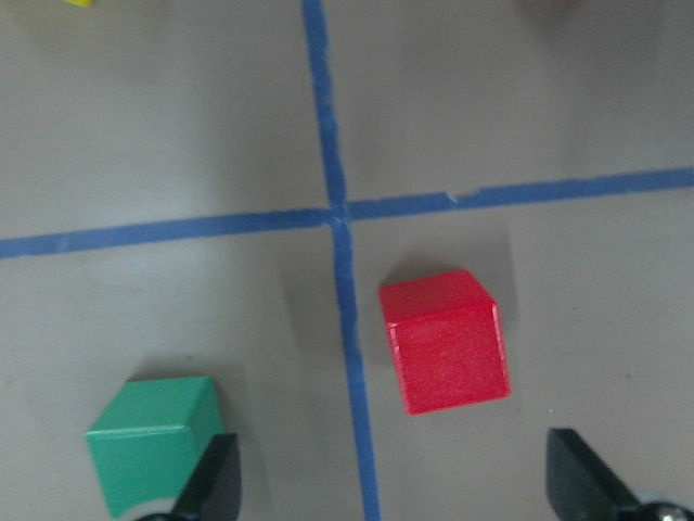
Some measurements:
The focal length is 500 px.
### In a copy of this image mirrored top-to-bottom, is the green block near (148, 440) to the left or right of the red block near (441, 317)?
Left

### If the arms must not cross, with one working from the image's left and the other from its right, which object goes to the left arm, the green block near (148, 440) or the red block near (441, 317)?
The green block

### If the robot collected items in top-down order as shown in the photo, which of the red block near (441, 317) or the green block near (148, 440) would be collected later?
The green block

